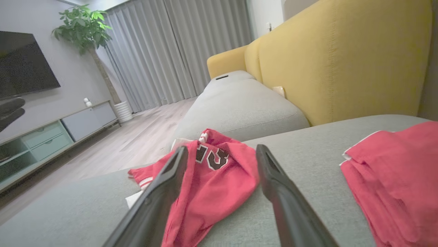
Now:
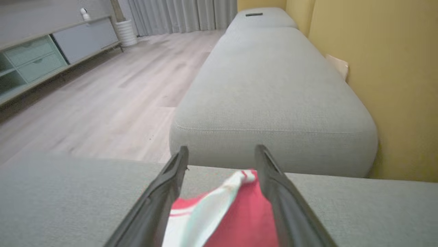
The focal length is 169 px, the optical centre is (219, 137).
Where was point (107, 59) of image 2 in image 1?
[107, 134]
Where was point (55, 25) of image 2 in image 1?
[63, 113]
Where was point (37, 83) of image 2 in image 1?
[47, 160]
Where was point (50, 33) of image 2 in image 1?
[60, 119]
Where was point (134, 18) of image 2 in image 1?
[129, 99]
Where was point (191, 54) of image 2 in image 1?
[179, 115]
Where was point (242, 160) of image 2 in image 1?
hidden
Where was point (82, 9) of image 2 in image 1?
[85, 99]
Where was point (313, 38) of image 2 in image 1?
[264, 81]
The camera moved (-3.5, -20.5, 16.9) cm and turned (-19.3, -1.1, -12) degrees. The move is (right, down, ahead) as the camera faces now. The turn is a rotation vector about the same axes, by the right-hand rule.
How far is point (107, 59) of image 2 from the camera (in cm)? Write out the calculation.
Same point in image 1: (107, 134)
Lens distortion: small
With the camera's turn undone = (107, 134) rotated by (19.3, 1.1, 12) degrees = (111, 50)
Disparity in y = 50 - 59 = -9 px, too small to triangulate
Estimated depth: about 237.3 cm
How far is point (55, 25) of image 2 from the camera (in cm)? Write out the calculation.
Same point in image 1: (63, 113)
Lens distortion: too large to triangulate
Estimated depth: about 188.4 cm
